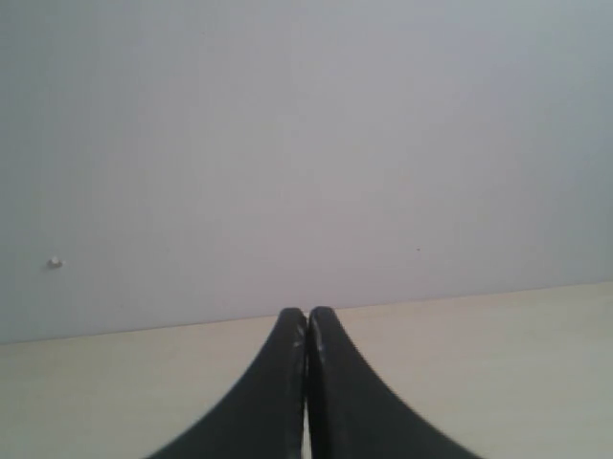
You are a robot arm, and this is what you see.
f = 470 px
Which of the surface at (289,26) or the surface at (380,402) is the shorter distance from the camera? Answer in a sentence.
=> I'd say the surface at (380,402).
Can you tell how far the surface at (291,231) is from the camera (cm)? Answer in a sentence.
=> It's roughly 66.4 cm from the lens.
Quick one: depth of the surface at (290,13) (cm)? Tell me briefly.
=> Somewhere near 57.8 cm.
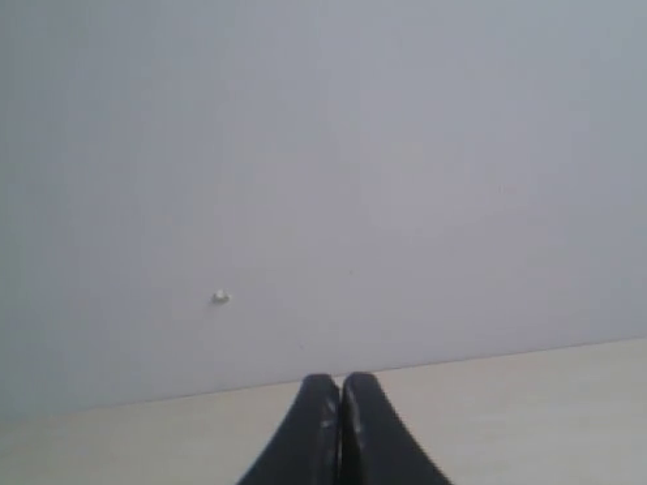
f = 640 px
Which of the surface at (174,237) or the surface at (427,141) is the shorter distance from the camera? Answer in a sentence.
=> I'd say the surface at (427,141).
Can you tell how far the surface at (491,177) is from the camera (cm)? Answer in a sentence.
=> It's roughly 62.9 cm from the lens.
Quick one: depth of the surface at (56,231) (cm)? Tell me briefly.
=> Somewhere near 84.0 cm.
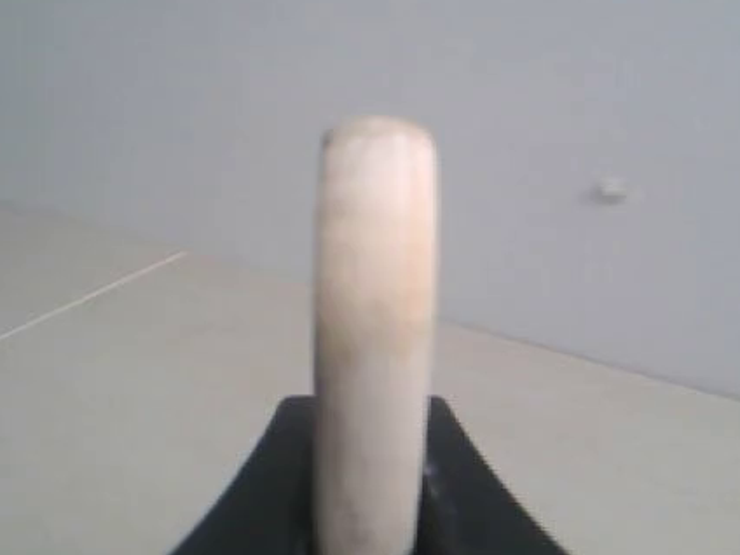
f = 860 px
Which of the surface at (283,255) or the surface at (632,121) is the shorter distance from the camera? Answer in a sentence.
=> I'd say the surface at (632,121).
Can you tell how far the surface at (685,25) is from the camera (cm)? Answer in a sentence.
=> It's roughly 45.1 cm from the lens.
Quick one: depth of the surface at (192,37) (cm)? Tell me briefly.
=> Somewhere near 76.4 cm.
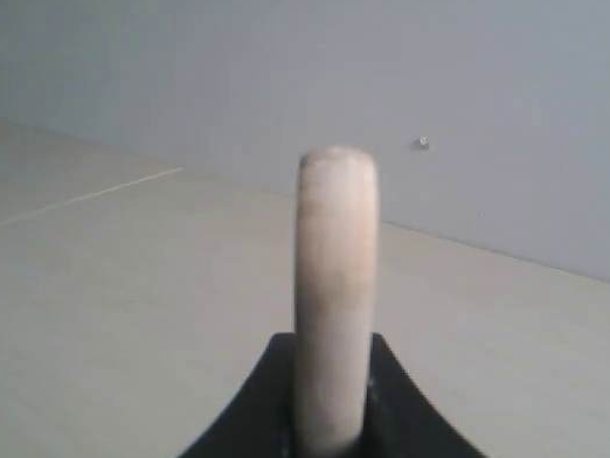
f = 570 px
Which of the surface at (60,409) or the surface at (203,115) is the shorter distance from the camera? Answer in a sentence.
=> I'd say the surface at (60,409).
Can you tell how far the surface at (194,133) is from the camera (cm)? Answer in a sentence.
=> It's roughly 105.4 cm from the lens.
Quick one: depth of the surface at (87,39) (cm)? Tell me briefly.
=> Somewhere near 119.3 cm.
